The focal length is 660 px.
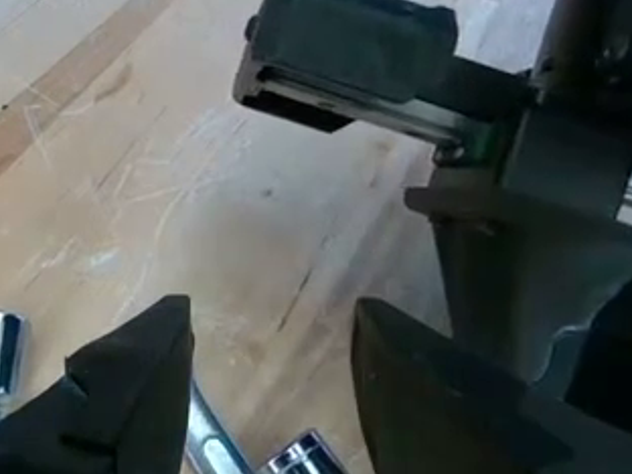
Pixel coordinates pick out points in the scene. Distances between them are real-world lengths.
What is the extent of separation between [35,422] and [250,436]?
0.317 feet

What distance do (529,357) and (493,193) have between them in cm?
3.6

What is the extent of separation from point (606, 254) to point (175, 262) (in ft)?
0.317

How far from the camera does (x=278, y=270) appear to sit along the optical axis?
176 millimetres

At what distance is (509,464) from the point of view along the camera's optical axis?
0.065m

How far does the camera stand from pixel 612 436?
0.229 ft

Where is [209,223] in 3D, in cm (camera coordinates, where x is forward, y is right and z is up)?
(17.8, -3.0, 0.4)

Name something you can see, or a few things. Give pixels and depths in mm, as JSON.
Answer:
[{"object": "wrench", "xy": [223, 466], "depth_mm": 146}]

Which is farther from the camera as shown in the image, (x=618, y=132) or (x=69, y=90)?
(x=69, y=90)

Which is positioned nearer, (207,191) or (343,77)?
(343,77)

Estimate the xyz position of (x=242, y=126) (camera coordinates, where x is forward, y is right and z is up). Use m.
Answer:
(0.197, -0.023, 0.033)

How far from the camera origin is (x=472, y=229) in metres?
0.143

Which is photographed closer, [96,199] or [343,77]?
[343,77]

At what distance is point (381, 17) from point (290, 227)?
0.269 ft

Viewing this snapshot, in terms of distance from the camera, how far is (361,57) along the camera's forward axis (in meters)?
0.112

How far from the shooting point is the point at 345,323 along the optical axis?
0.570 ft

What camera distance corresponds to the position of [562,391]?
0.146m

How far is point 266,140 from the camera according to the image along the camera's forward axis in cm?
19.6
